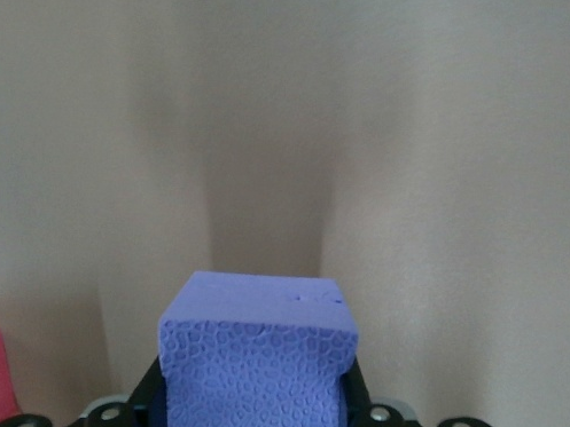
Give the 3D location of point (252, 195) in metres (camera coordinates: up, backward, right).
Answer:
(0.010, -0.245, -0.018)

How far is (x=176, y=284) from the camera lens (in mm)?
263

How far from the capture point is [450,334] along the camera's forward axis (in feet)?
0.80

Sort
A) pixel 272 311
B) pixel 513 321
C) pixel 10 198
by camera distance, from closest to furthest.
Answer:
pixel 272 311
pixel 513 321
pixel 10 198

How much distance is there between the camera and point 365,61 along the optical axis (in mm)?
222

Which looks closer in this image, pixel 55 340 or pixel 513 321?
pixel 513 321

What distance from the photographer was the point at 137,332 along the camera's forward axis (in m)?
0.27

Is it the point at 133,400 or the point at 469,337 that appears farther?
the point at 469,337

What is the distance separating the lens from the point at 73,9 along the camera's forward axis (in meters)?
0.24

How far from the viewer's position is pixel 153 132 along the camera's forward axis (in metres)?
0.25

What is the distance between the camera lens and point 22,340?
0.29 meters

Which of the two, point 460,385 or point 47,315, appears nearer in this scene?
point 460,385

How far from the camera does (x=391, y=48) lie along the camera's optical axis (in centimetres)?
21.9

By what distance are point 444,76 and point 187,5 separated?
135mm

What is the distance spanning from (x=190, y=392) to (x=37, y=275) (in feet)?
0.62

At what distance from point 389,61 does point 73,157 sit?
7.17 inches

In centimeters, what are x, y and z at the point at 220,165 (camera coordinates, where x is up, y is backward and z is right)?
(2.6, -24.4, -3.5)

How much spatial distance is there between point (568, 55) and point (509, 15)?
0.03 metres

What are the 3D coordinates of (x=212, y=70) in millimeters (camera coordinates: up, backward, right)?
(75, -234, -38)

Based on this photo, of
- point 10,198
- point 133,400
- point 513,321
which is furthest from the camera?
point 10,198

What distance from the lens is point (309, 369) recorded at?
0.448ft

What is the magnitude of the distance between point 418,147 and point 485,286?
84 millimetres

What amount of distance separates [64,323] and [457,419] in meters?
0.25
